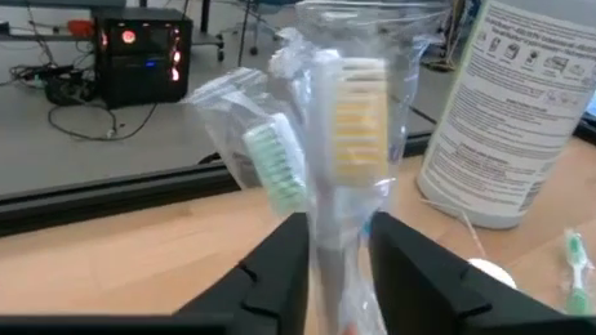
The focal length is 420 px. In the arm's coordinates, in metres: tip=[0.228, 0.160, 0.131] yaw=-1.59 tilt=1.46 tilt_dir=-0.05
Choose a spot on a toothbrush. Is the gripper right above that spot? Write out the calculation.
Toothbrush: at (581, 302)
Going straight down, the gripper lands at: (337, 226)
Gap right in the picture: about 0.227 m
Gap up in the picture: about 0.131 m (measured parallel to the ground, though from here the point appears below the landing spot)
Picture right, in the arm's axes = (cos(yaw), sin(yaw)) = (cos(-1.59), sin(-1.59)) = (-0.019, -1.000)
Picture up, in the arm's axes = (-sin(yaw), cos(yaw)) = (1.000, -0.019)
Move = gap right * picture right + gap up * picture up = 0.227 * (-0.019, -1.000) + 0.131 * (1.000, -0.019) = (0.127, -0.229) m
New position = tip + move = (0.228, 0.160) + (0.127, -0.229) = (0.355, -0.069) m
Length of the move = sqrt(0.127^2 + (-0.229)^2) = 0.262 m
Lined up (within 0.02 m)? 0.262 >= 0.02, so no
